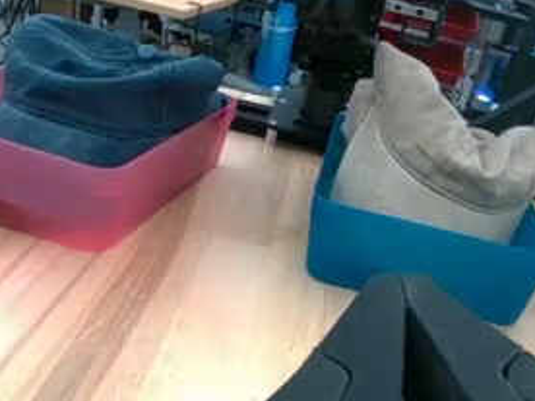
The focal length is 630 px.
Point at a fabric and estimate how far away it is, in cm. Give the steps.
Pixel: (103, 95)
Edge pixels: (6, 71), (191, 124)
Size in the image = √((191 - 6)² + (124 - 71)²) = 192 px
True size ≈ 14.6 cm
Distance from the camera = focal length × true size / size in the image = 630 × 14.6 / 192 = 47.9 cm
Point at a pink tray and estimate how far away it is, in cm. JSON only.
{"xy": [78, 204], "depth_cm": 42.1}
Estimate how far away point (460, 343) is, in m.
0.078
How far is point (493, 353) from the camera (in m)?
0.074
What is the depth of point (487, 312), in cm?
46.9
